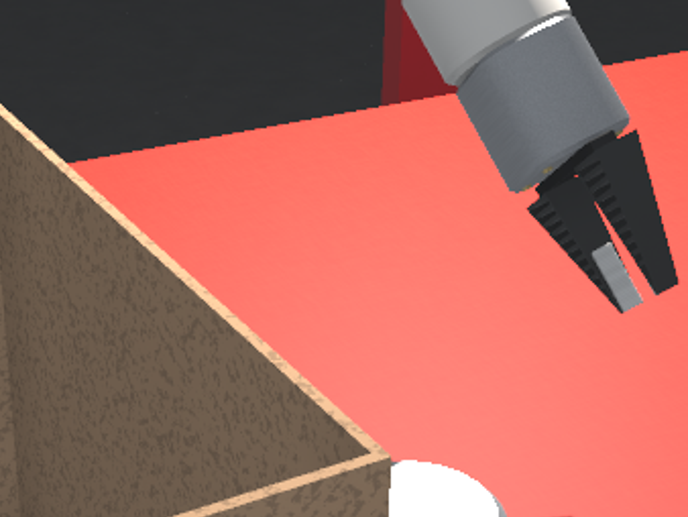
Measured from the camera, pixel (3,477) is 79.1 centimeters away.
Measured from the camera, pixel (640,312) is 102.7 centimeters away.
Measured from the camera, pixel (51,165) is 66.2 centimeters away.
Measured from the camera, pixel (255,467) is 56.2 centimeters away.
